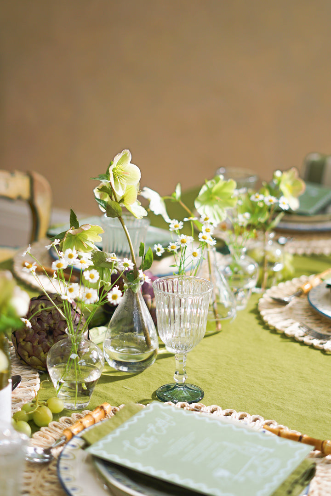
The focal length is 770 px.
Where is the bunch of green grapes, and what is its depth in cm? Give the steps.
Pixel: (36, 414)
Edges: (13, 426), (61, 400)
Apparent span = sqrt((61 - 13)^2 + (426 - 400)^2) = 55 px
Physical span ≈ 6.5 cm
Distance from the camera = focal length * physical span / apparent span = 770 * 6.5 / 55 = 91.0 cm
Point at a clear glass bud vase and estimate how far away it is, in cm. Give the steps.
Pixel: (131, 333)
Edges: (129, 371), (134, 284)
Apparent span = sqrt((134 - 129)^2 + (371 - 284)^2) = 87 px
Physical span ≈ 11.6 cm
Distance from the camera = focal length * physical span / apparent span = 770 * 11.6 / 87 = 102.7 cm
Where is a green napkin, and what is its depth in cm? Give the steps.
Pixel: (111, 423)
Edges: (84, 440), (141, 404)
Apparent span = sqrt((141 - 84)^2 + (440 - 404)^2) = 67 px
Physical span ≈ 7.4 cm
Distance from the camera = focal length * physical span / apparent span = 770 * 7.4 / 67 = 85.0 cm
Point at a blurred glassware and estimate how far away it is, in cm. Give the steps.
Pixel: (119, 236)
Edges: (102, 240), (148, 228)
Apparent span = sqrt((148 - 102)^2 + (240 - 228)^2) = 48 px
Physical span ≈ 7.9 cm
Distance from the camera = focal length * physical span / apparent span = 770 * 7.9 / 48 = 126.7 cm
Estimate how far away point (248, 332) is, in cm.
119.6
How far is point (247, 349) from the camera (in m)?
1.14
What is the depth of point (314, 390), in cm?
102.1
